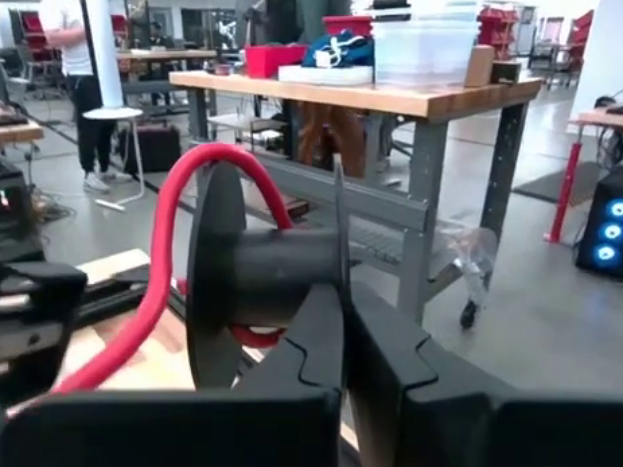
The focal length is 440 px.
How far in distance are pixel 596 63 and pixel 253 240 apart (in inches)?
217.35

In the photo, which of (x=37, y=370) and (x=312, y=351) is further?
(x=37, y=370)

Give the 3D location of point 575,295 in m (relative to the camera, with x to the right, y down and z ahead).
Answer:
(1.273, 0.299, 2.128)

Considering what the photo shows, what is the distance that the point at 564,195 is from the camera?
2702mm

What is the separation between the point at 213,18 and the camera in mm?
5309

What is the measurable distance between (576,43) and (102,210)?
5634 mm

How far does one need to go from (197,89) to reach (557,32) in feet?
17.41

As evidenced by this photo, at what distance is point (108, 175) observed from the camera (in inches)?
144.34

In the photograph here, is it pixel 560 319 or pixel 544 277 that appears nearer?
pixel 560 319

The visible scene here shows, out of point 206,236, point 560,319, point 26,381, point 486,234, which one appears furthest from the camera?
point 560,319

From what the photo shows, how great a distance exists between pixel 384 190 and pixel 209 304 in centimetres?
126.0

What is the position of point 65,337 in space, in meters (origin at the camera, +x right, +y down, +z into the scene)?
(-0.105, 0.044, 0.180)

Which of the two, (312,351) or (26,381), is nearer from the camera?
(312,351)

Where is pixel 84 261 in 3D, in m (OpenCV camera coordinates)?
(-1.311, 0.162, 2.444)

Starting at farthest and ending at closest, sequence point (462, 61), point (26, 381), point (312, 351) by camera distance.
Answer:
point (462, 61) > point (26, 381) > point (312, 351)

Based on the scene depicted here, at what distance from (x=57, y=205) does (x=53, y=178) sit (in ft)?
3.40

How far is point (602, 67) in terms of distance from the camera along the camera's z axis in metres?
4.45

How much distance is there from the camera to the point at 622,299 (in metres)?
2.10

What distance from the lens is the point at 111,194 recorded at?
3.46m

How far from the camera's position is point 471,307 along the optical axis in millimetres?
1843

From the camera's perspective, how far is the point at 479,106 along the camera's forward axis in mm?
1256

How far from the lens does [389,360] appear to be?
0.222 ft

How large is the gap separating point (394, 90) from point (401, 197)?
301 millimetres
